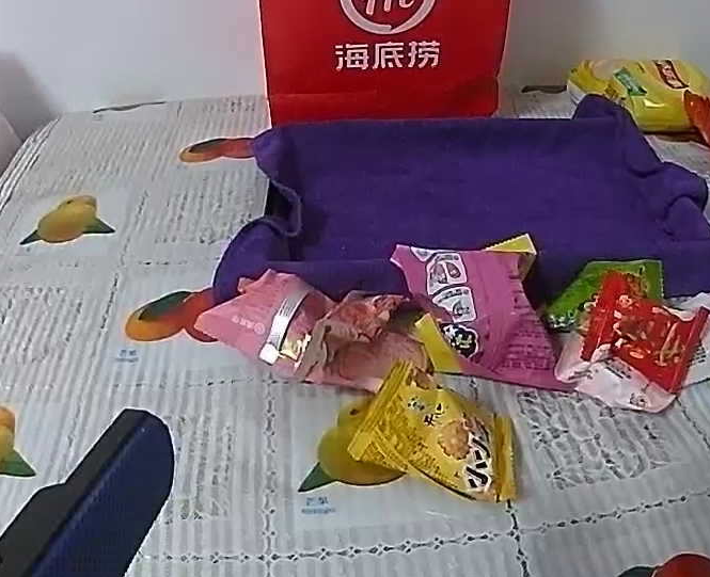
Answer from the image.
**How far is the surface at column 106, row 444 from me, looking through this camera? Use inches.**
Somewhere near 3.9 inches.

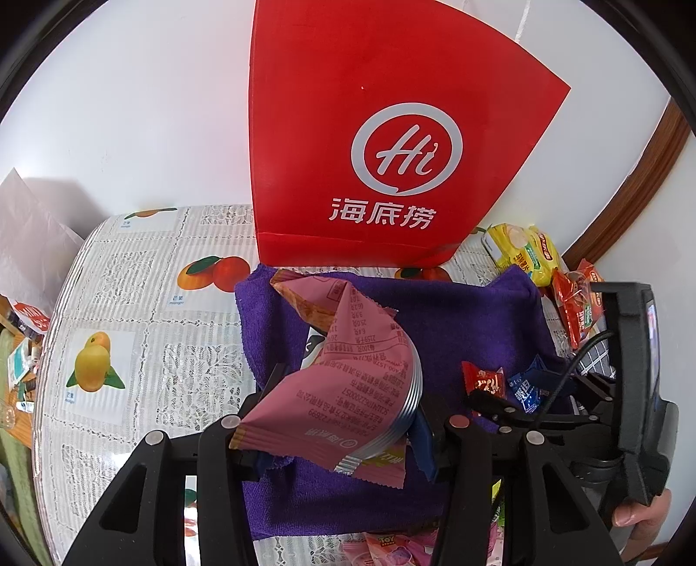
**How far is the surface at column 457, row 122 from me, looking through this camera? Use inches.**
Somewhere near 5.6 inches.

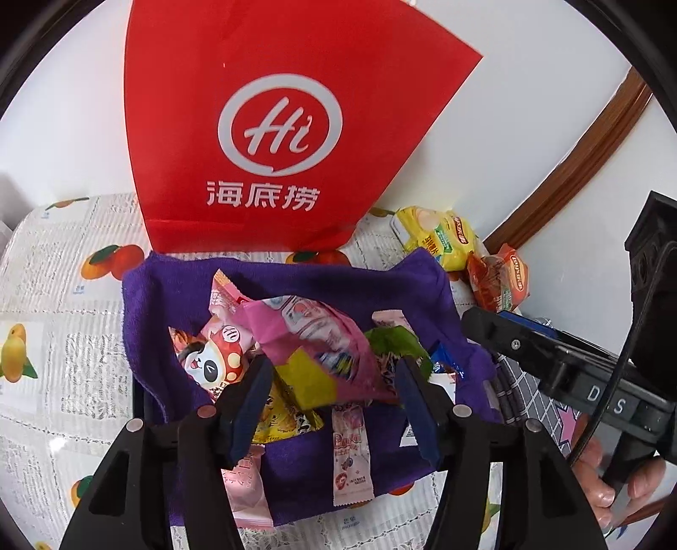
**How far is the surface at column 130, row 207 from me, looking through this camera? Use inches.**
Somewhere near 9.5 inches.

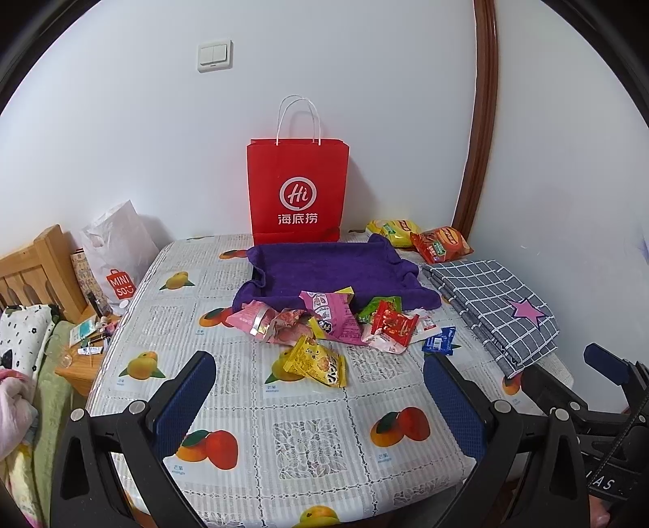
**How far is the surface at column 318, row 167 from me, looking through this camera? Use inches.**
Somewhere near 20.4 inches.

